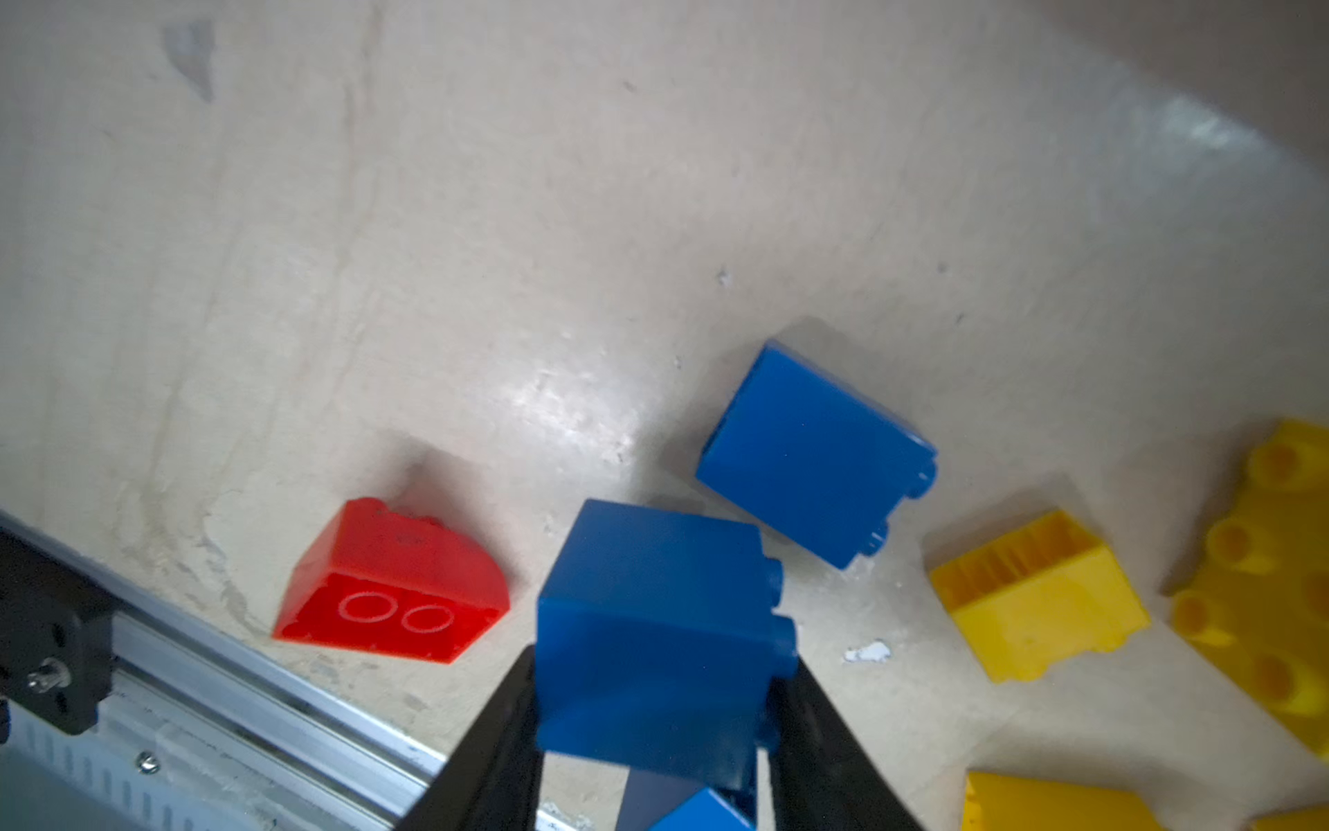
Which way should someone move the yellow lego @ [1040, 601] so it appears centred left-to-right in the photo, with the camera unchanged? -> left
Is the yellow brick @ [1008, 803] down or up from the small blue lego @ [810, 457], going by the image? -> down
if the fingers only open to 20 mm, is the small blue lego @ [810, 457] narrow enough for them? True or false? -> false
